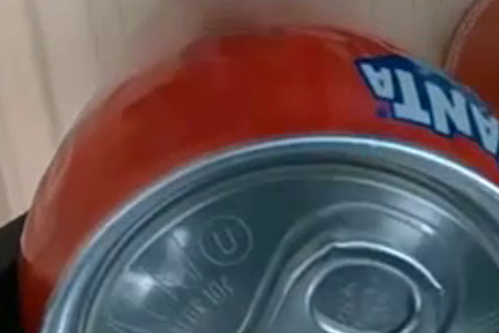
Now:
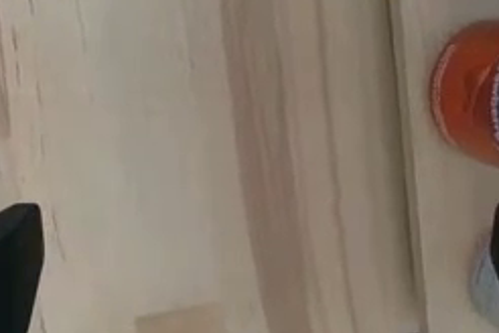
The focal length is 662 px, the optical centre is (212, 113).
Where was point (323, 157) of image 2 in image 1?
hidden
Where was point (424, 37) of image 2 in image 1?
[131, 43]
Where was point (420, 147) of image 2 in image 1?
hidden
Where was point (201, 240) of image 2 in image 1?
out of view
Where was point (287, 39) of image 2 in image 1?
out of view
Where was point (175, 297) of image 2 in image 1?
out of view
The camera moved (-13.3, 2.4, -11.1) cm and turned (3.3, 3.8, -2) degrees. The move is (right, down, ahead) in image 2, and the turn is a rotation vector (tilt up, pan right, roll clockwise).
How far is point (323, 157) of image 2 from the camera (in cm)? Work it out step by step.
Same point in image 1: hidden, so can't triangulate
Estimated depth: about 34.9 cm
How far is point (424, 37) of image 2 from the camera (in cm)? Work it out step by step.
Same point in image 1: (131, 43)
Lens distortion: small
Corrected for the turn = (131, 43) rotated by (-3.3, -3.8, 2) degrees = (88, 77)
Disparity in x = 88 - 424 = -336 px
Pixels from centre = 88 - 212 = -124 px
Depth = (focal length * move right - pixels from centre * move ahead) / disparity = (662 * (-13.3) - (-124) * (-11.1)) / (-336) = (-8804.6 - 1376.4) / (-336) = -10181 / (-336) = 30.3 cm
